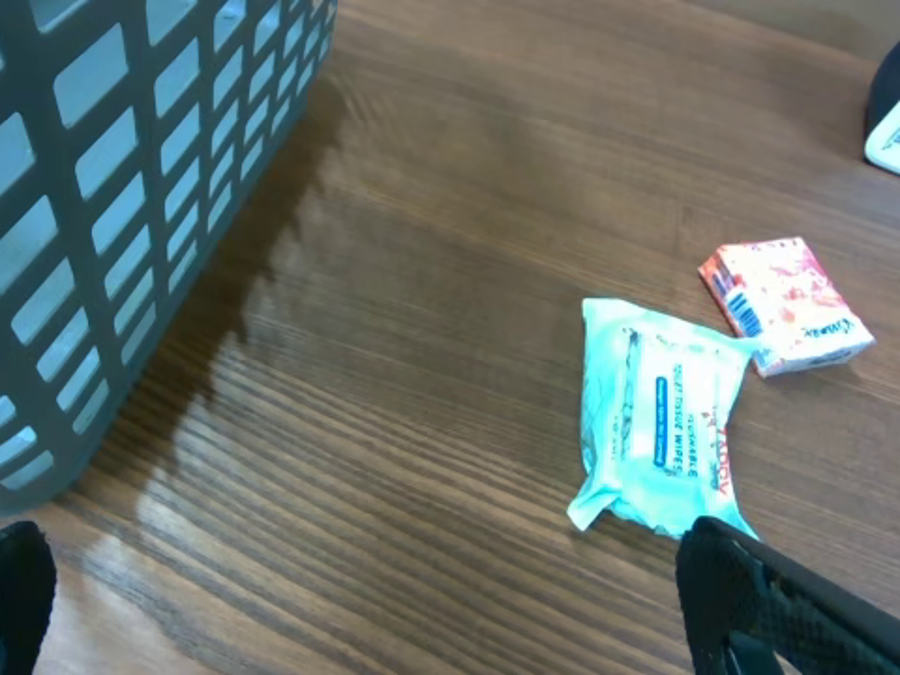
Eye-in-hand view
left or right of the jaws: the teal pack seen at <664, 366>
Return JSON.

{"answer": "right"}

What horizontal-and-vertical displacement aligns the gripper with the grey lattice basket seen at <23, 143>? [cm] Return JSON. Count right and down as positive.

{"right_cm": -7.1, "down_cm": -5.3}

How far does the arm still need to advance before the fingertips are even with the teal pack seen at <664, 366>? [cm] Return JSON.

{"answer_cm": 17.4}

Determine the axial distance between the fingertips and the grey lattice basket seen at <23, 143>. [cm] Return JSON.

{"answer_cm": 6.0}

